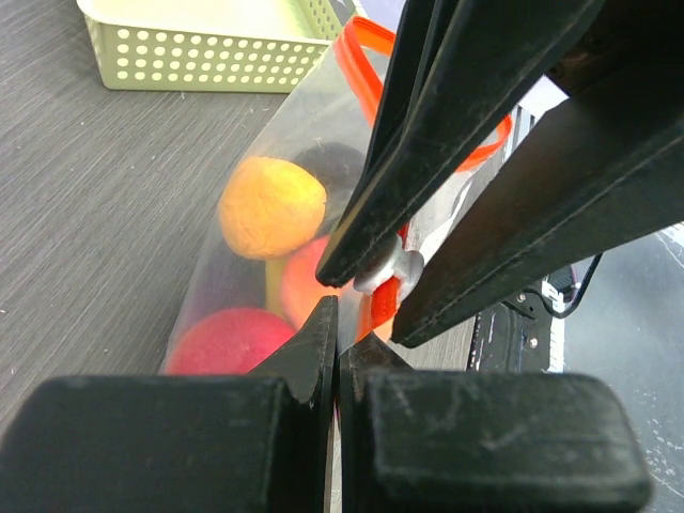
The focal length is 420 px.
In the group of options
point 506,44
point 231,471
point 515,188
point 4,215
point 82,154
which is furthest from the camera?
point 82,154

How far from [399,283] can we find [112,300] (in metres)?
0.285

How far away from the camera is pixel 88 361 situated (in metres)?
0.293

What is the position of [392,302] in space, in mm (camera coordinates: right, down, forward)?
(13, 11, 107)

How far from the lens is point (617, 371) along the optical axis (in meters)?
0.539

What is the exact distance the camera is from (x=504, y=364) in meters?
0.461

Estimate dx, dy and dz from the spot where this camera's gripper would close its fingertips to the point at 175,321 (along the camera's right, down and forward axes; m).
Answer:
(-0.130, 0.033, 0.181)

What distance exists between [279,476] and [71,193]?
0.374 meters

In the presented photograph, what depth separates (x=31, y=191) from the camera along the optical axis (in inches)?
12.76

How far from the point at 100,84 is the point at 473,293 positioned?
434mm

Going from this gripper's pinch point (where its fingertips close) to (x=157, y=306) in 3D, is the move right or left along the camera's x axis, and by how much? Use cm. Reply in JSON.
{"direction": "left", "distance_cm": 14.4}

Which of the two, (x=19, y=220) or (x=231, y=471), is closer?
(x=231, y=471)

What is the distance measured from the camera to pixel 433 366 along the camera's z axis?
42.0cm

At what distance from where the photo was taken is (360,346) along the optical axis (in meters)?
0.098

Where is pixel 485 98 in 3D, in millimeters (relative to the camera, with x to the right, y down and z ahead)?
(21, -24, 62)

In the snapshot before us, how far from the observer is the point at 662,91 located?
0.062 m

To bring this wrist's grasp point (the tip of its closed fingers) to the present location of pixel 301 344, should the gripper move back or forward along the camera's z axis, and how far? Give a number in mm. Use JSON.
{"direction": "back", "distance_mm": 50}

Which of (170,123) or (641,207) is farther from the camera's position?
(170,123)

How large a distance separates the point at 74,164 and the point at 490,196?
370mm

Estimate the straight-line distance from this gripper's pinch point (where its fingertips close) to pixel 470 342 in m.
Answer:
0.345

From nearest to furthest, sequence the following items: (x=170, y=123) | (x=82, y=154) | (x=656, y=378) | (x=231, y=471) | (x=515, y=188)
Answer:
(x=231, y=471)
(x=515, y=188)
(x=82, y=154)
(x=170, y=123)
(x=656, y=378)

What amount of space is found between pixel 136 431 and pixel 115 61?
16.58 inches

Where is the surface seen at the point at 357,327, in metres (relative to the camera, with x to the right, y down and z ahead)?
(0.004, 0.018, 0.112)

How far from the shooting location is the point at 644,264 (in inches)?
27.12

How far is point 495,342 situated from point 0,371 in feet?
1.452

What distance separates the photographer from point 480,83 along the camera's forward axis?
61 millimetres

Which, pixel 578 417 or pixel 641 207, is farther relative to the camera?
pixel 641 207
